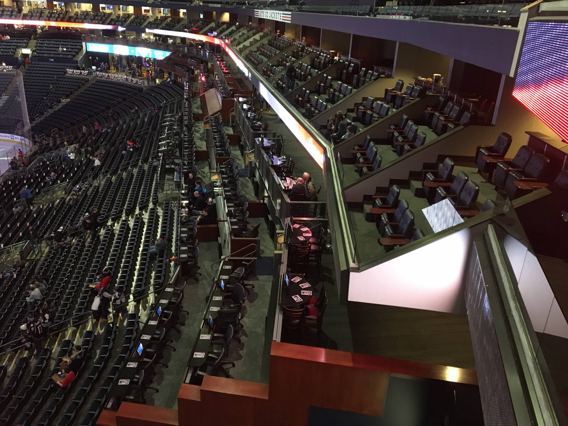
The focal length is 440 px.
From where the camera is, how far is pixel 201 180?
498 inches

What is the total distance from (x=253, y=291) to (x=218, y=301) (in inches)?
30.2

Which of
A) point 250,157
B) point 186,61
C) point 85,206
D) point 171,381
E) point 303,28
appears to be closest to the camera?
point 171,381

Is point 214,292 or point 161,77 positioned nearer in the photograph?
point 214,292

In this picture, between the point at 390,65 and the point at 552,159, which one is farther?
the point at 390,65

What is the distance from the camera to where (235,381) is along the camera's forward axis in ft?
18.1

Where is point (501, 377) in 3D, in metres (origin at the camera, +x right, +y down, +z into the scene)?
(1.48, 1.11, 2.98)

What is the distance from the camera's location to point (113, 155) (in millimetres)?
19125

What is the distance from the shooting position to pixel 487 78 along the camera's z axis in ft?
33.4

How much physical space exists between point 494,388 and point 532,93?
291cm

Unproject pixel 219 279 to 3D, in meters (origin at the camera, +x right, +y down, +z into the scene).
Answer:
(-1.11, 1.15, 7.63)

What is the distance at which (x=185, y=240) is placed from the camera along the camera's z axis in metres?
9.27

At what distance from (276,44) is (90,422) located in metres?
18.3

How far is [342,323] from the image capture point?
5.78 metres

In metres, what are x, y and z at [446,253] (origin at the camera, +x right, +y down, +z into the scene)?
(1.66, 0.41, 4.48)

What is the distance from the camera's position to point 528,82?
4.54 metres

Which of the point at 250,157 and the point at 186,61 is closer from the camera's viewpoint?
the point at 250,157

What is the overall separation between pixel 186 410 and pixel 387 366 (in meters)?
2.62

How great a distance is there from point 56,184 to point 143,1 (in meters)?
23.3

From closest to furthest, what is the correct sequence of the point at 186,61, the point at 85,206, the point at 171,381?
the point at 171,381 → the point at 85,206 → the point at 186,61

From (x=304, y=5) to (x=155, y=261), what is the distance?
13.6 meters

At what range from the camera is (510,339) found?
307 cm

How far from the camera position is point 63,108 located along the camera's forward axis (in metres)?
30.3
